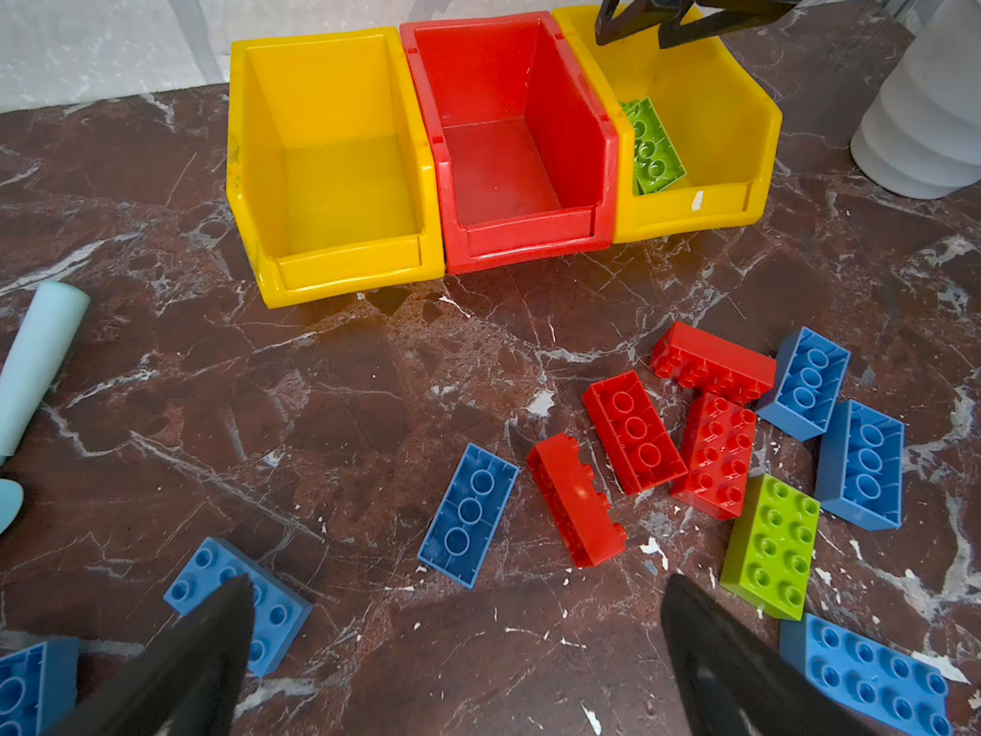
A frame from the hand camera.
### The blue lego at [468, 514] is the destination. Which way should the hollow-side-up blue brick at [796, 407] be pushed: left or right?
left

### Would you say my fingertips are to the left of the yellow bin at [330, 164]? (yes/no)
No

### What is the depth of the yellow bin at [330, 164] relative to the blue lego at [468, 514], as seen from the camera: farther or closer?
farther

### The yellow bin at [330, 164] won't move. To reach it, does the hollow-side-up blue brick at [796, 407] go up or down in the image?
up

